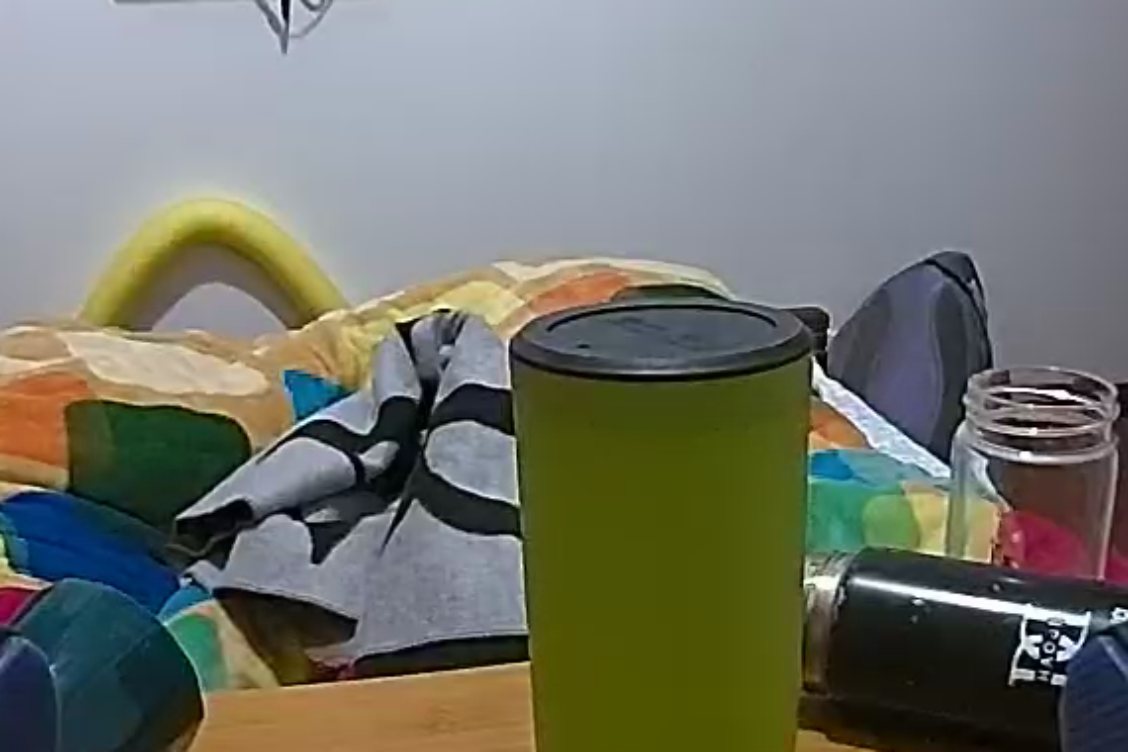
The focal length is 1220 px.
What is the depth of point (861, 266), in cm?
219.7
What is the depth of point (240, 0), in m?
1.80
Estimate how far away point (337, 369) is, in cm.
114.7
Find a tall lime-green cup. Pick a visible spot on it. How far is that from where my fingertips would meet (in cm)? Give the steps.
Where the fingertips would meet: at (561, 606), depth ≈ 13.1 cm
Tall lime-green cup: at (665, 424), depth ≈ 23.7 cm
Ahead = object depth − fingertip depth = 23.7 − 13.1 = 10.6 cm
Right of the fingertips ≈ 2.0 cm
Down from the fingertips ≈ -0.8 cm
Straight-line distance = √(ahead² + right² + down²) = √(10.6² + 2.0² + (-0.8)²) = 10.8 cm
